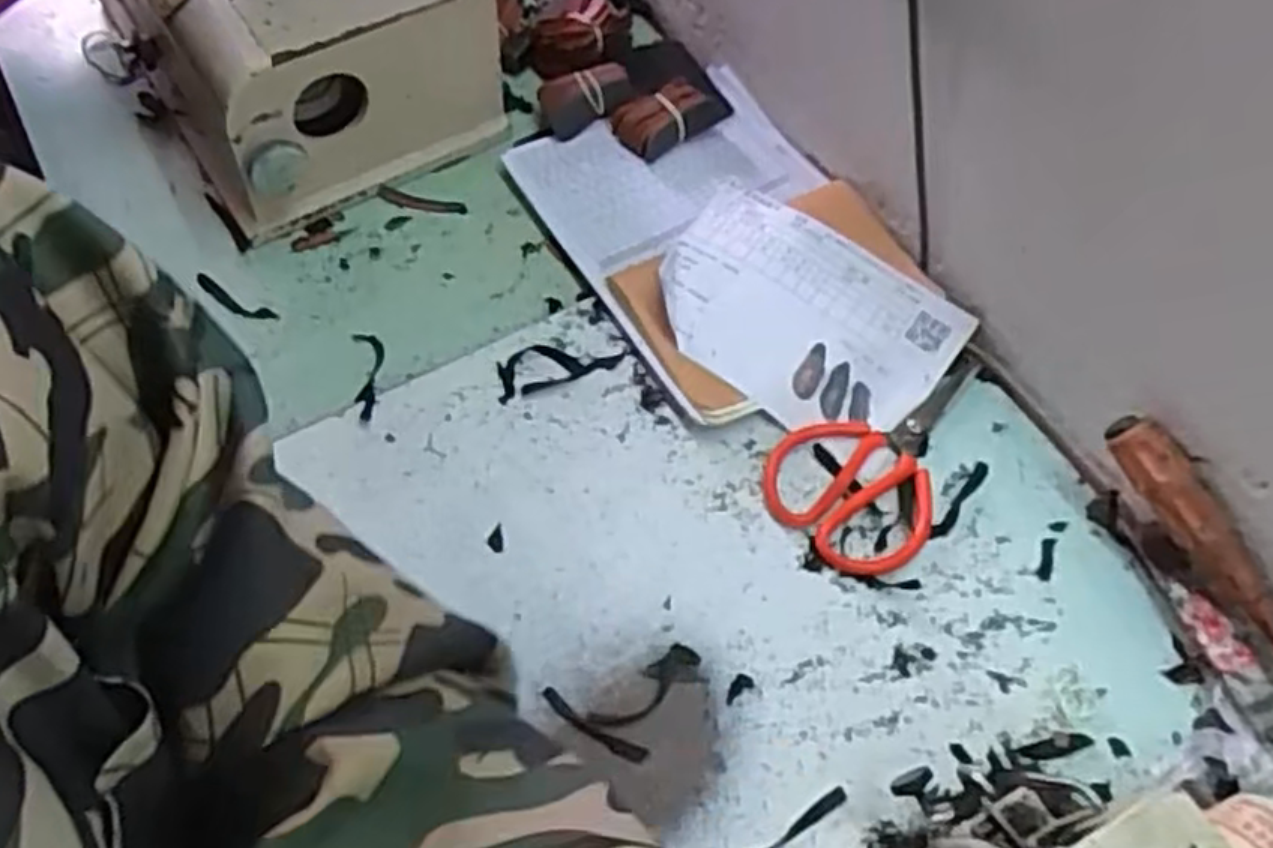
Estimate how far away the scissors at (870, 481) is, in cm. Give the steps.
Opposite edges: (763, 461), (981, 368)
Physical size across the line of sight ≈ 16.2 cm
Size in pixels = sqrt((981 - 763)^2 + (461 - 368)^2) = 237 px
Focal length ≈ 1020 px
Distance from the camera = focal length * physical size / size in pixels = 1020 * 16.2 / 237 = 69.7 cm
